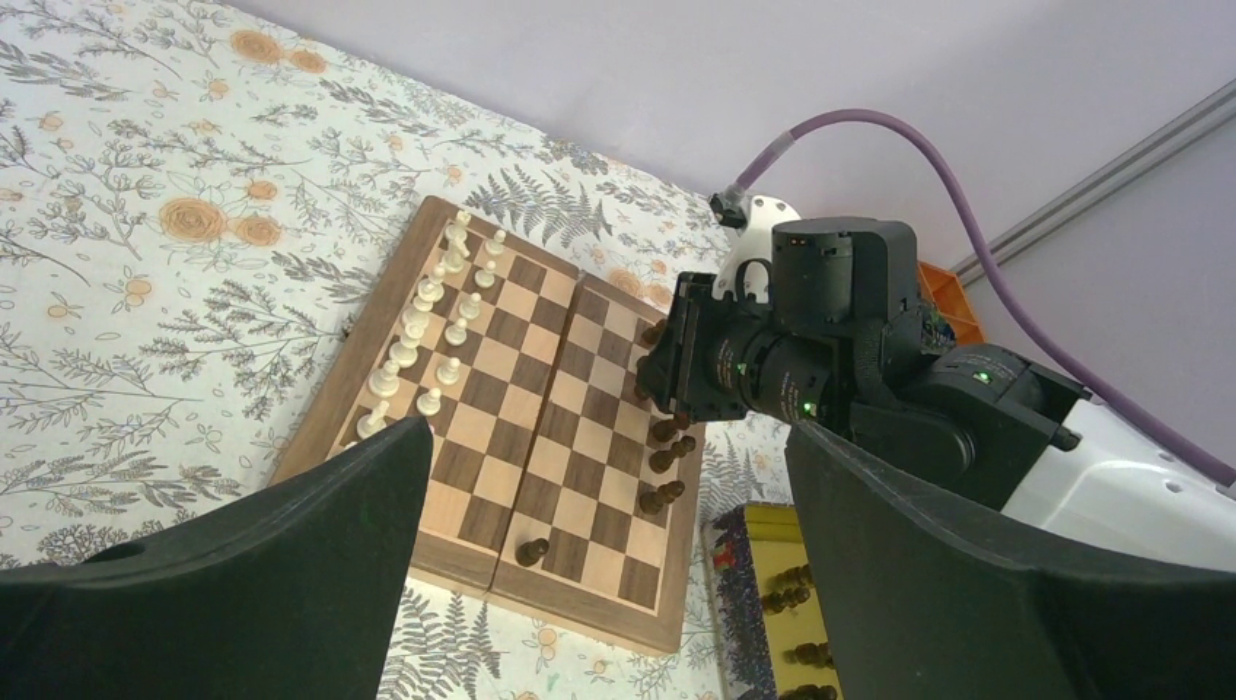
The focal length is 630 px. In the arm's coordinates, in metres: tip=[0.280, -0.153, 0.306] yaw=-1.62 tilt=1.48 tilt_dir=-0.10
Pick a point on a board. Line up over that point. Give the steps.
Board: pixel (551, 350)
Spot straight below the gripper: (374, 639)
Offset right in the picture ≈ 0.086 m
Offset up in the picture ≈ 0.219 m
Picture right, in the arm's axes = (cos(yaw), sin(yaw)) = (cos(-1.62), sin(-1.62)) = (-0.049, -0.999)
Picture up, in the arm's axes = (-sin(yaw), cos(yaw)) = (0.999, -0.049)
Move = offset right × picture right + offset up × picture up = 0.086 × (-0.049, -0.999) + 0.219 × (0.999, -0.049) = (0.215, -0.097) m
New position = tip + move = (0.280, -0.153) + (0.215, -0.097) = (0.495, -0.250) m
Length of the move = √(0.215² + (-0.097)²) = 0.236 m
Already lined up (within 0.02 m)? 0.236 ≥ 0.02, so no
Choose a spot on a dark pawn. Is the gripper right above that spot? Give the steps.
Dark pawn: pixel (529, 553)
Spot straight below the gripper: (374, 639)
Offset right in the picture ≈ 0.077 m
Offset up in the picture ≈ 0.052 m
Picture right, in the arm's axes = (cos(yaw), sin(yaw)) = (cos(-1.62), sin(-1.62)) = (-0.049, -0.999)
Picture up, in the arm's axes = (-sin(yaw), cos(yaw)) = (0.999, -0.049)
Move = offset right × picture right + offset up × picture up = 0.077 × (-0.049, -0.999) + 0.052 × (0.999, -0.049) = (0.048, -0.079) m
New position = tip + move = (0.280, -0.153) + (0.048, -0.079) = (0.328, -0.232) m
Length of the move = √(0.048² + (-0.079)²) = 0.092 m
Lined up (within 0.02 m)? 0.092 ≥ 0.02, so no
